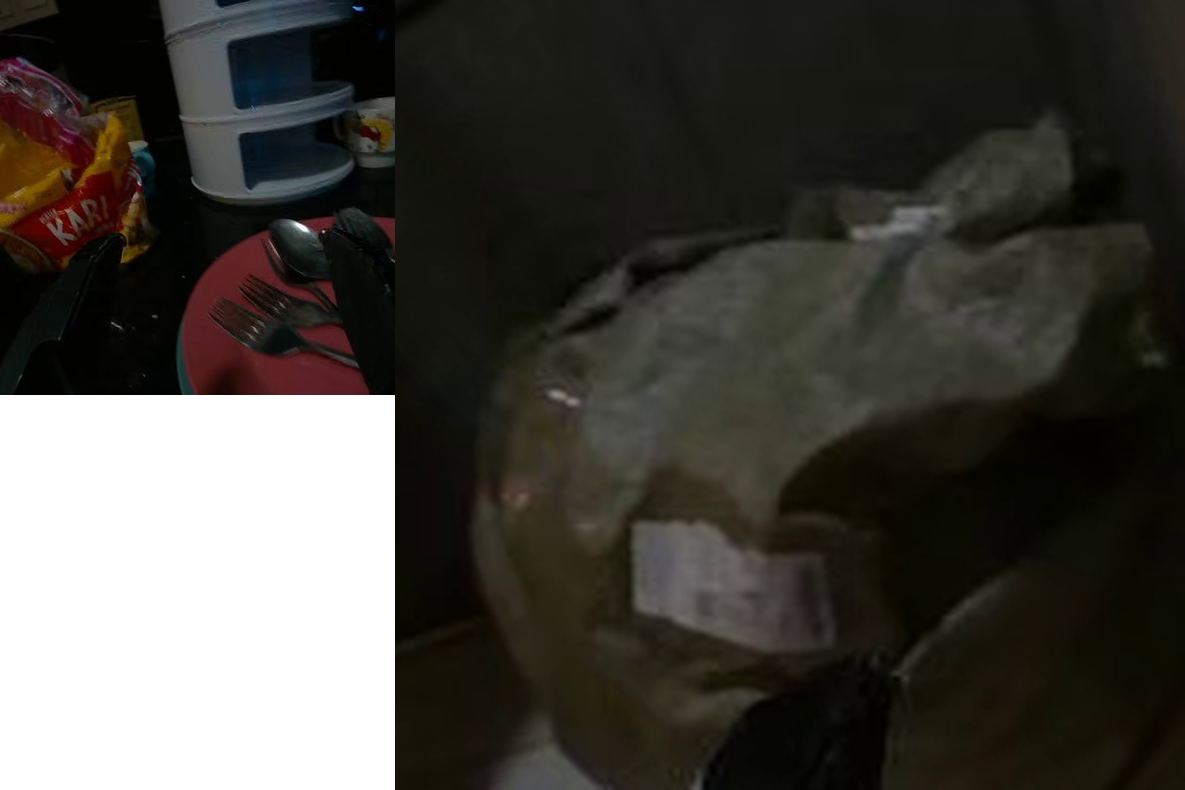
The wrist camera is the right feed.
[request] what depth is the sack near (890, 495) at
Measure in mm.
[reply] 895 millimeters
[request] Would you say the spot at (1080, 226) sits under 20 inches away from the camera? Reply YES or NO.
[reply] NO
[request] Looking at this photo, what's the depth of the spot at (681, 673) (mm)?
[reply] 962 millimeters
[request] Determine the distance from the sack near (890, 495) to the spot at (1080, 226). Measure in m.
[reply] 0.197 meters
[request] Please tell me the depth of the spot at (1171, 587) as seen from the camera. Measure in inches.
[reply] 38.4 inches
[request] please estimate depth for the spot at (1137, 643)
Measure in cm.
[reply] 96.7 centimeters
